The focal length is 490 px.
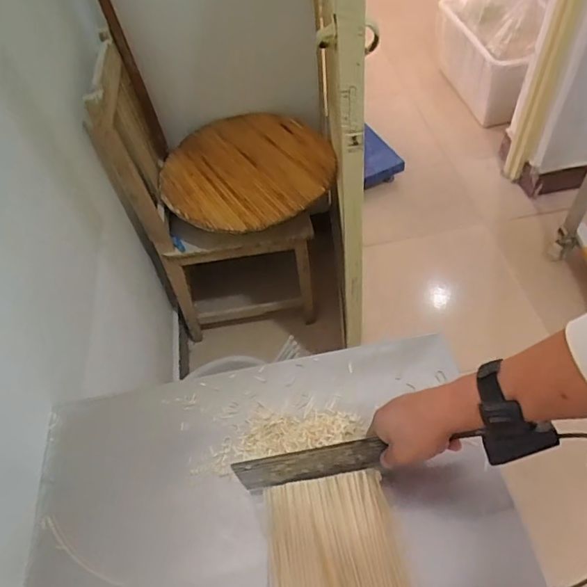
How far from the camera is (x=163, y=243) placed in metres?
1.34

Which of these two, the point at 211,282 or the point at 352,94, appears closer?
the point at 352,94

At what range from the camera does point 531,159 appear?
1918 millimetres

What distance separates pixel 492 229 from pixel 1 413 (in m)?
1.75

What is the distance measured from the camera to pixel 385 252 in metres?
1.89

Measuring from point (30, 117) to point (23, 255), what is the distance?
253 mm

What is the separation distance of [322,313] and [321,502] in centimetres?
114.1

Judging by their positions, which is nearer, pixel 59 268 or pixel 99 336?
pixel 59 268

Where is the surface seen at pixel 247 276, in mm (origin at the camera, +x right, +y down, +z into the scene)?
(-170, -63, 1785)

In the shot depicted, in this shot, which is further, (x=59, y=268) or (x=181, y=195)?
(x=181, y=195)

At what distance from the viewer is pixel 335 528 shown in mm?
571

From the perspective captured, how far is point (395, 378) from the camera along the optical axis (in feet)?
2.28

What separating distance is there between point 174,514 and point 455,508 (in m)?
0.39

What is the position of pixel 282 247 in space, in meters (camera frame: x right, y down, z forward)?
(-0.030, -0.127, 1.357)

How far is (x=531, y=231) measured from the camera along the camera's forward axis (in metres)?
1.90

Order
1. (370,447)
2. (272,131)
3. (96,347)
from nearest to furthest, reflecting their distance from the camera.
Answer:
(370,447)
(96,347)
(272,131)

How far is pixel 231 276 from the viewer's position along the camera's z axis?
5.823 ft

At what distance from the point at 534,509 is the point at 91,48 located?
1.65 meters

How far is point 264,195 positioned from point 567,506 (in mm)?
1159

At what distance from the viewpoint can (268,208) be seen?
4.091 ft

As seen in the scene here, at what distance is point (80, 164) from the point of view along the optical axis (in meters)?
1.05

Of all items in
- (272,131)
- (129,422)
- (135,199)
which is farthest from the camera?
(272,131)

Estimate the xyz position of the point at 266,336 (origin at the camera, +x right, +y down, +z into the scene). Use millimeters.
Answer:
(-97, 153, 1716)
